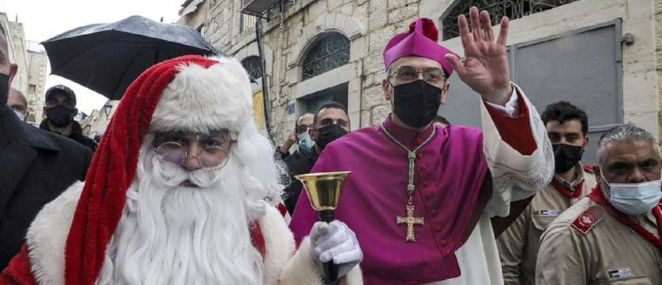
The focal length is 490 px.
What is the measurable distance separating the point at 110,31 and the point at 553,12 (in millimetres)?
4578

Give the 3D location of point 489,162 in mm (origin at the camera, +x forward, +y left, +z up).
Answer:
(2039, -664, -82)

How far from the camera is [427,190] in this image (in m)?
2.31

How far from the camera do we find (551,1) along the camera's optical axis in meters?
5.64

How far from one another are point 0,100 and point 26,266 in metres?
0.87

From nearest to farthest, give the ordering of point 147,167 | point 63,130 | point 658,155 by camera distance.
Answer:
point 147,167, point 658,155, point 63,130

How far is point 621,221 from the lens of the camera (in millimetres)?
2635

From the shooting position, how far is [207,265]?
5.95 ft

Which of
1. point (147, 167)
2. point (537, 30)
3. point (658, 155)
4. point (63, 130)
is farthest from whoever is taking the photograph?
point (537, 30)

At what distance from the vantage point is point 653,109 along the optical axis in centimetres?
452

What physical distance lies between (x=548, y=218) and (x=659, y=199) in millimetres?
608

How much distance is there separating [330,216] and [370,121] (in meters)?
5.97

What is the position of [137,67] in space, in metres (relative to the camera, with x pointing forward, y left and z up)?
(4.82, 1.92, 0.74)

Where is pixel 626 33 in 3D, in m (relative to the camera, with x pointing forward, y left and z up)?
(4.79, -2.90, 1.07)

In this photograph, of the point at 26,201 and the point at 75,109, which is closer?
the point at 26,201

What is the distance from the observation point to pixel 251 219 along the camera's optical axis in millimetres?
2057

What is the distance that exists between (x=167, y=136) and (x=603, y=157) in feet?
7.66

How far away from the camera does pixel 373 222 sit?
2.26 meters

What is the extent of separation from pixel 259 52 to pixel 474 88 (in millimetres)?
9314

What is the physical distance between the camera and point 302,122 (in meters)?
5.39

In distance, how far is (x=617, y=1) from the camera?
4883 mm

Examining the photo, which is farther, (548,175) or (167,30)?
(167,30)
